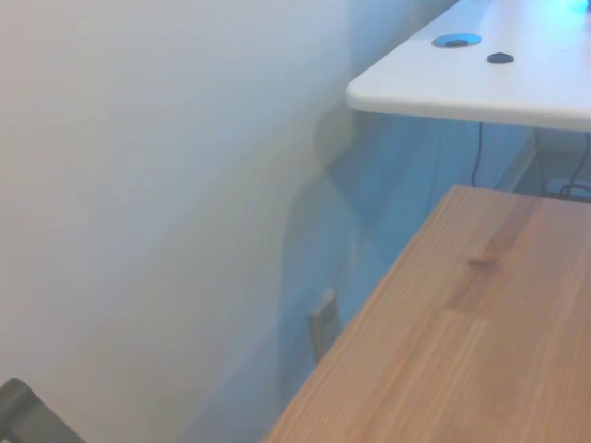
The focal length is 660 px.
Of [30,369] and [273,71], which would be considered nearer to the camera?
[30,369]

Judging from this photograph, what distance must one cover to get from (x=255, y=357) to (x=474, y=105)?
46.0 centimetres

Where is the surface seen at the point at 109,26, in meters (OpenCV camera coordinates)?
(-0.175, -0.185, 0.621)

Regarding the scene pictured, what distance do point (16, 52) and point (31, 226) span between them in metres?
0.152

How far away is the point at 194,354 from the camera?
0.825 meters

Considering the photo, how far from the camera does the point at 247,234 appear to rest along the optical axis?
0.872 meters

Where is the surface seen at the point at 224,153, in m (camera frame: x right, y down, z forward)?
(-0.087, -0.083, 0.799)

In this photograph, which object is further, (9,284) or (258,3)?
(258,3)

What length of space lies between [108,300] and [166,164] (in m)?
0.158

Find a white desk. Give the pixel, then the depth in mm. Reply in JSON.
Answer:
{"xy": [496, 66], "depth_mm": 867}

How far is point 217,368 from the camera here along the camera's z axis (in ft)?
2.870

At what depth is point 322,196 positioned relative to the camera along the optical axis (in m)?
1.019

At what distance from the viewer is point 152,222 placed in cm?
71.8

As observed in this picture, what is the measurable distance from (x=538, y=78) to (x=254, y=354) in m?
0.525

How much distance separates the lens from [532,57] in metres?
0.876

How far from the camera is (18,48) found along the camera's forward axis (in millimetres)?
547

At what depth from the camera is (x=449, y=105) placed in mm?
787
